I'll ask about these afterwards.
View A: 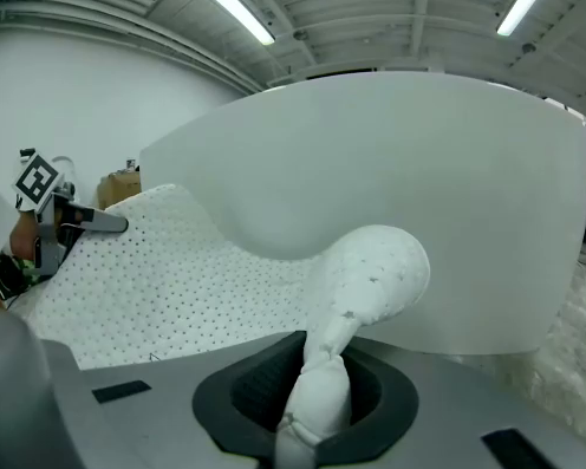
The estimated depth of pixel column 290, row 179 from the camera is 0.335 m.
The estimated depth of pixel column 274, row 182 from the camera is 0.352 m.
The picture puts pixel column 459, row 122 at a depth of 0.184 m.
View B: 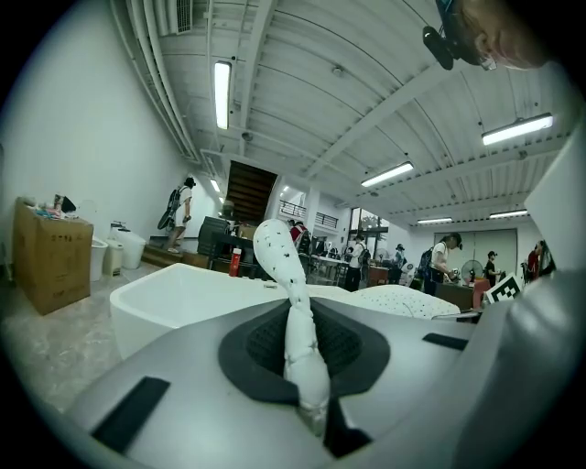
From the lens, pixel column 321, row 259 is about 3.260 m away.
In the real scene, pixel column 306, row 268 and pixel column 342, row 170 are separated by 2.219 m, point to point.
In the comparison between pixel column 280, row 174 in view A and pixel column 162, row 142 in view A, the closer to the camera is pixel column 280, row 174 in view A.
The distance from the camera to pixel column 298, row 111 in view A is 0.297 m.
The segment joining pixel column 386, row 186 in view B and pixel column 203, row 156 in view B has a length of 4.639 m.
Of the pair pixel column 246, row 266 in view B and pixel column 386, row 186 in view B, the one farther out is pixel column 386, row 186 in view B.
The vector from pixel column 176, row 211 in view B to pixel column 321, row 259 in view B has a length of 3.364 m.
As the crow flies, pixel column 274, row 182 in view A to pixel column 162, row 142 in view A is 0.468 m.
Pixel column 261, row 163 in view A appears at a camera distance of 0.355 m.
